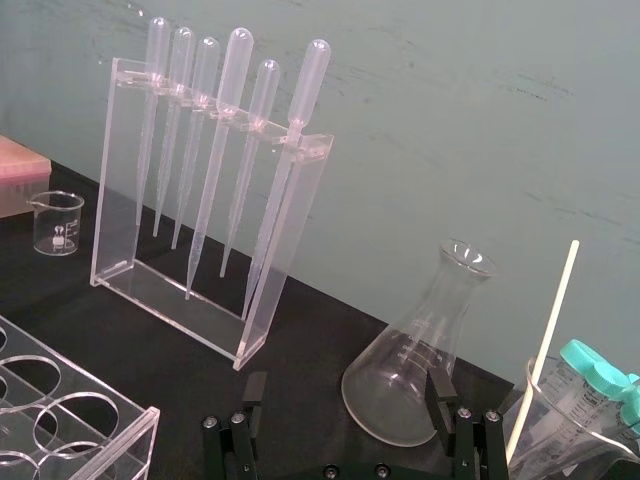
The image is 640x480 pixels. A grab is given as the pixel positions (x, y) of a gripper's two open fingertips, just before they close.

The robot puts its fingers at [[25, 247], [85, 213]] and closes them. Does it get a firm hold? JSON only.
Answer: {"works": true}

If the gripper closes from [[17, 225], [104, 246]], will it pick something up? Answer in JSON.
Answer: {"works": false, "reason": "blocked"}

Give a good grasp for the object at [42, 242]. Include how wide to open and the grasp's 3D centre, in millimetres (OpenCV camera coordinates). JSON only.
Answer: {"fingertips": [[14, 227], [94, 229]], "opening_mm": 62, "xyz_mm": [-250, -17, 365]}

